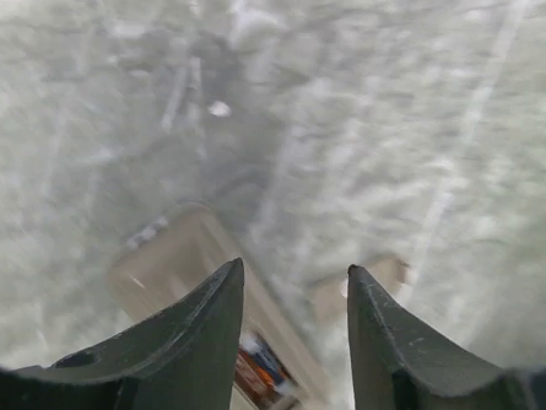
point (335, 247) distance to camera ... 9.5 inches
distance camera to point (155, 216) ... 7.7 inches
camera proximity point (323, 266) vs point (31, 100) ... point (31, 100)
camera-to-point (417, 209) distance ... 10.2 inches
camera-to-point (107, 227) distance ... 7.4 inches
